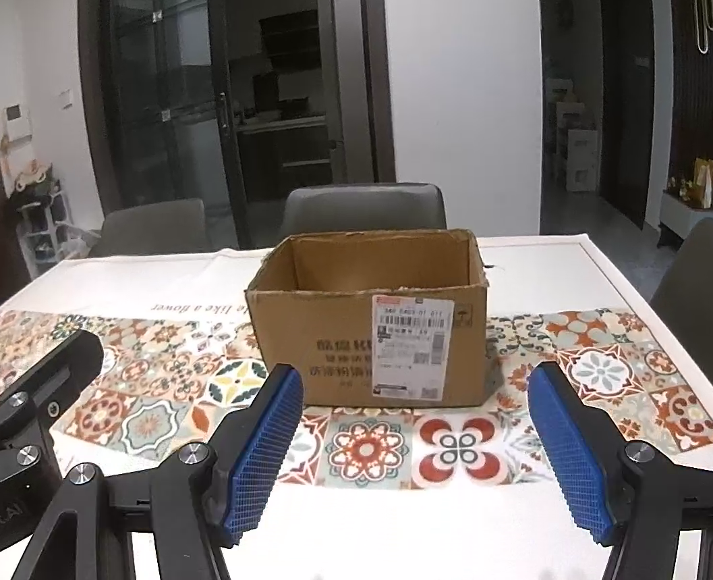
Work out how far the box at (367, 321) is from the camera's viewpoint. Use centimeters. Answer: About 38.3 centimeters from the camera.
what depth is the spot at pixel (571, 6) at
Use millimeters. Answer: Close to 2745 millimeters.
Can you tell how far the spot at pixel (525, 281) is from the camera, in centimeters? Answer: Looks like 64.1 centimeters.
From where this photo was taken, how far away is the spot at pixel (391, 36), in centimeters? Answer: Roughly 132.2 centimeters from the viewpoint.
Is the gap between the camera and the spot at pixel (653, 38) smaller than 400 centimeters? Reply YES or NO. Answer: YES
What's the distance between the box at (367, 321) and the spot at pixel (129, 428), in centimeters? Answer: The distance is about 33.6 centimeters.
